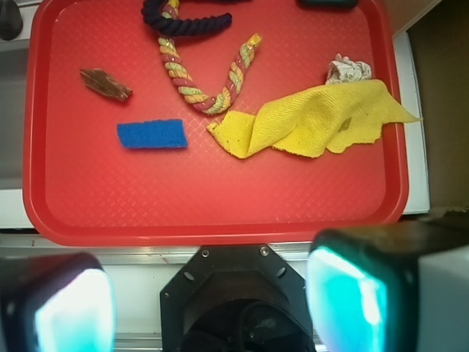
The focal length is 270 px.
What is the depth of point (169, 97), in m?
0.295
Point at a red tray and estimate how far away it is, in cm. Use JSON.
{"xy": [209, 211], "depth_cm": 28.6}
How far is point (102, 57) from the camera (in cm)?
29.8
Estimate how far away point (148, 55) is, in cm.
29.8
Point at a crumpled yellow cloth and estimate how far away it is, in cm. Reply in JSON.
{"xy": [313, 120], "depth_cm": 28.1}
